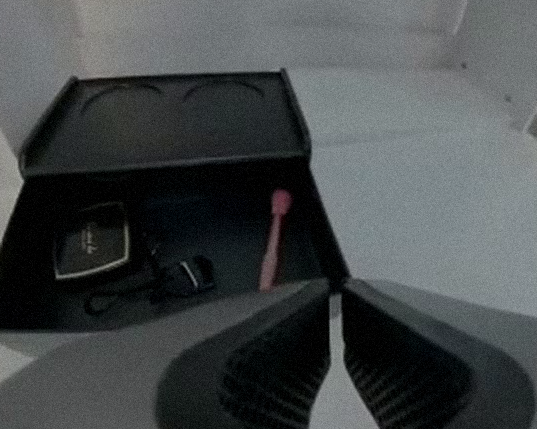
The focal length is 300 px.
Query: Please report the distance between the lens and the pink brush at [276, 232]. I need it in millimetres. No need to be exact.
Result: 270
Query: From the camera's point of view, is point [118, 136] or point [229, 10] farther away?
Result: point [229, 10]
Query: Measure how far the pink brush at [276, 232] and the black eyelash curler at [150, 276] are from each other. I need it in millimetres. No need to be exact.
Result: 108
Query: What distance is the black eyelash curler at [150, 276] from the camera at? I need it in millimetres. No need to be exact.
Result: 246
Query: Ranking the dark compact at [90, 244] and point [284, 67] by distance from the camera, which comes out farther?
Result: point [284, 67]
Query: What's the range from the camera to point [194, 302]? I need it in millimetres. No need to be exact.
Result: 239
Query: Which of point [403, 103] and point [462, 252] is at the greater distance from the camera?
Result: point [403, 103]
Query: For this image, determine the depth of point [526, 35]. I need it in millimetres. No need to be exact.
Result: 311
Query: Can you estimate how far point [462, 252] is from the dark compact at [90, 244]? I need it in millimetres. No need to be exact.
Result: 331
